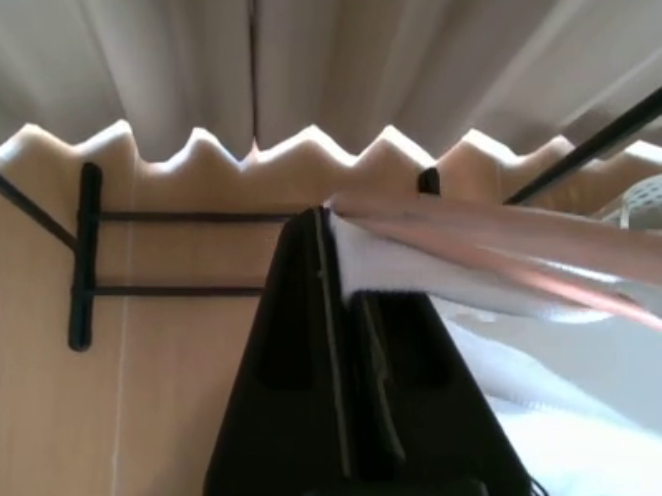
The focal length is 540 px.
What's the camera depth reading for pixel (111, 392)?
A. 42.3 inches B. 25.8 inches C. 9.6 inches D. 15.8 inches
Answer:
A. 42.3 inches
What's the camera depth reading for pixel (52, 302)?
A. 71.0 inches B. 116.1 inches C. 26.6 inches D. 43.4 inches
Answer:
D. 43.4 inches
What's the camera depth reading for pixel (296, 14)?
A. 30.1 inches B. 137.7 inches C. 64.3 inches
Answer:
A. 30.1 inches
